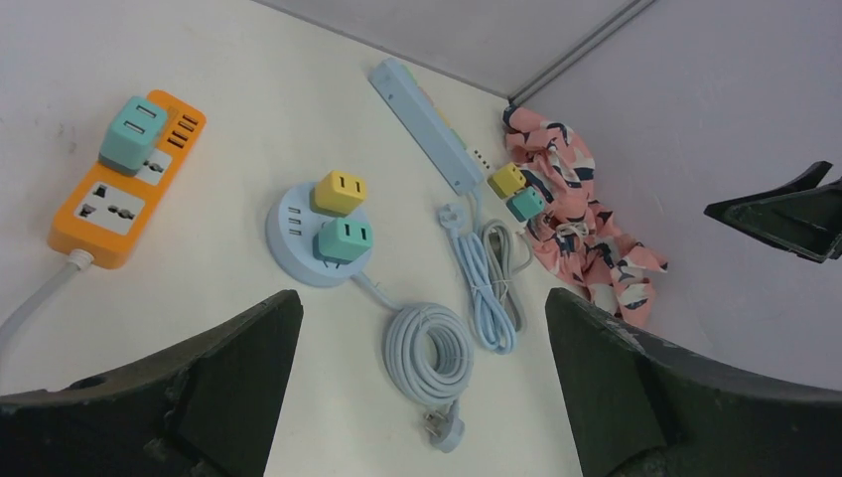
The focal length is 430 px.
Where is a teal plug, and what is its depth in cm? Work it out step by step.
Location: (135, 128)
Edge pixels: (115, 170), (149, 101)
Size in pixels = √((149 − 115)² + (170 − 101)²) = 77 px
Actual size ≈ 5.8 cm
Distance = focal length × actual size / size in pixels = 430 × 5.8 / 77 = 32.4 cm
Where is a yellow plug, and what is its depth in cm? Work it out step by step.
Location: (338, 198)
Edge pixels: (314, 188), (363, 200)
Size in pixels = √((363 − 314)² + (200 − 188)²) = 50 px
Actual size ≈ 5.0 cm
Distance = focal length × actual size / size in pixels = 430 × 5.0 / 50 = 43.0 cm
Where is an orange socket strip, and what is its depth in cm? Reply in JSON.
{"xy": [109, 240], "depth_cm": 30.0}
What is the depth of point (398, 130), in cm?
63.5
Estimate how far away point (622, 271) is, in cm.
73.9
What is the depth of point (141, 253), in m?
0.338
